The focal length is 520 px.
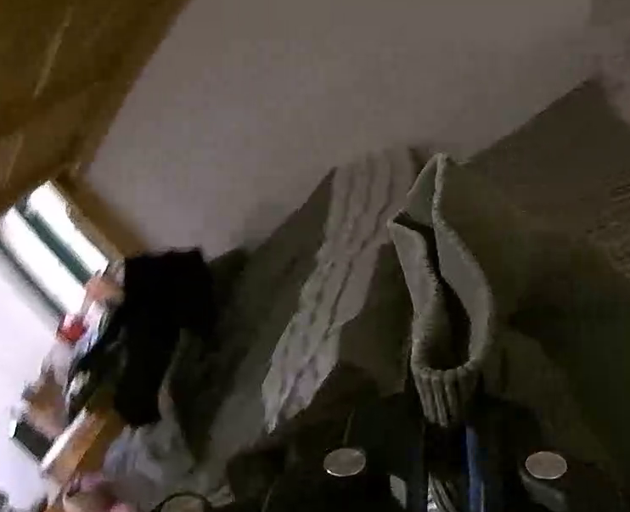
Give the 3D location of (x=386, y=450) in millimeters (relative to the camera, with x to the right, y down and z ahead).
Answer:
(11, 34, 86)

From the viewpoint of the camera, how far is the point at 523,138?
1.084m

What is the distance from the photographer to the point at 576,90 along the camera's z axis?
3.411 ft

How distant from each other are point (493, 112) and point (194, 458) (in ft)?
3.398

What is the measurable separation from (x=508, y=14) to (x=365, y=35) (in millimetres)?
348

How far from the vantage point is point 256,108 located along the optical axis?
1416mm

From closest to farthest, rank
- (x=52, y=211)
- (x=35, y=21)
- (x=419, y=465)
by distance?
1. (x=419, y=465)
2. (x=35, y=21)
3. (x=52, y=211)

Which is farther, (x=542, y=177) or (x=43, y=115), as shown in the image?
(x=43, y=115)

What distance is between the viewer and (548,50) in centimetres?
105.8

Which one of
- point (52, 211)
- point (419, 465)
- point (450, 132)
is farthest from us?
point (52, 211)

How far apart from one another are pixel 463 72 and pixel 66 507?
61.13 inches

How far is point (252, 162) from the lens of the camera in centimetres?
152.4

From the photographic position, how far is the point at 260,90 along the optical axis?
4.529 feet

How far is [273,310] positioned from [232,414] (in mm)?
293

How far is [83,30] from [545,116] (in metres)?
1.156

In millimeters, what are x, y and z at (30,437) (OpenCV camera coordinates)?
(-1557, 929, 2357)

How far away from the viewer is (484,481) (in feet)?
0.247

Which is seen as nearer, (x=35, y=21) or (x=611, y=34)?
(x=611, y=34)

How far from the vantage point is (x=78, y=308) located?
268.7 cm

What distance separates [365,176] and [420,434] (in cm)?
124.2

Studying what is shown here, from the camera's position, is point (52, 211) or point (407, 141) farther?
point (52, 211)

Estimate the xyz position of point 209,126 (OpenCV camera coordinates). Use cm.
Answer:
(-32.4, -37.1, 150.5)

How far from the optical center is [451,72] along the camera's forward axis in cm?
118.0
